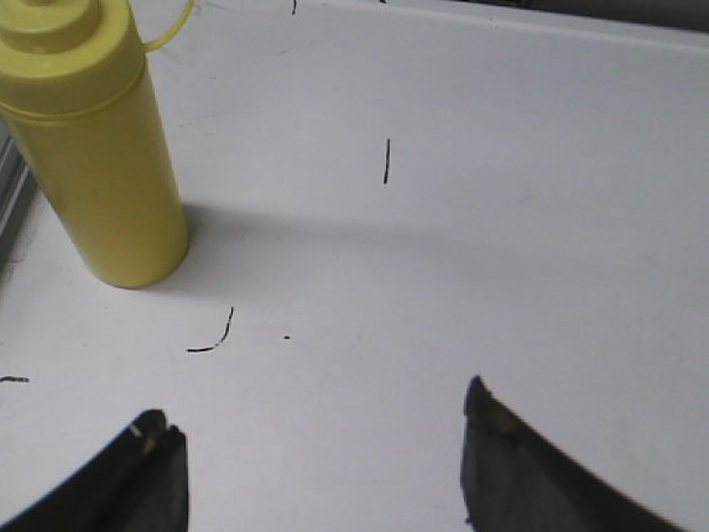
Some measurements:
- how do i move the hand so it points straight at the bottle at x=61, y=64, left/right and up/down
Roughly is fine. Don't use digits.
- nine centimetres left, seven centimetres up
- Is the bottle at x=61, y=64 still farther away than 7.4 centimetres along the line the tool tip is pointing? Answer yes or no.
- yes
